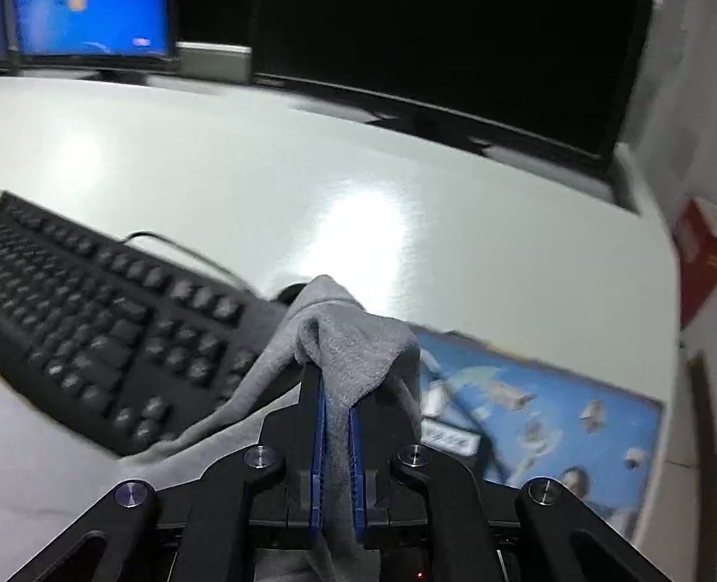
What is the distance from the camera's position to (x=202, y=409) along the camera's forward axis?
0.271 metres

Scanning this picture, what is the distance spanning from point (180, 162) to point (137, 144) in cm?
7.8

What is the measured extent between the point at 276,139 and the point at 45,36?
0.597 m

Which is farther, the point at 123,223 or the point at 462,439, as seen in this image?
the point at 123,223

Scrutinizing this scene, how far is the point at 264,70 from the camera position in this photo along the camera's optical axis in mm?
471

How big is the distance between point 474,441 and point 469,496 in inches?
8.55

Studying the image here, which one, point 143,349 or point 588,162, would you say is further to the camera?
point 588,162

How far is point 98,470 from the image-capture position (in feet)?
0.847

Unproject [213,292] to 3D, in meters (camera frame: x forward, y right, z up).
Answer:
(0.300, -0.107, -0.002)

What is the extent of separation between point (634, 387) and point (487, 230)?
0.636 ft

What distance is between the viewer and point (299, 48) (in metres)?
0.438

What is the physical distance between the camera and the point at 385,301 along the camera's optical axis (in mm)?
335

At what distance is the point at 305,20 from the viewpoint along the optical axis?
41.0 centimetres

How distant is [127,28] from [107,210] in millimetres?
346

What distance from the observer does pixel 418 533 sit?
0.218 ft

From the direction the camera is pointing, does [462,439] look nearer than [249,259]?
Yes

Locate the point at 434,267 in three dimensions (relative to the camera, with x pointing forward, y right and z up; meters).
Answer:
(0.350, 0.063, 0.019)

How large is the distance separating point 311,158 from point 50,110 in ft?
1.487

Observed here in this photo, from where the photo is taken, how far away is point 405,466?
0.078 m

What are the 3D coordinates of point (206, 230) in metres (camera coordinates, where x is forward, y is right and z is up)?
(0.369, -0.139, 0.055)

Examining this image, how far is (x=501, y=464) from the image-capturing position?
10.78 inches
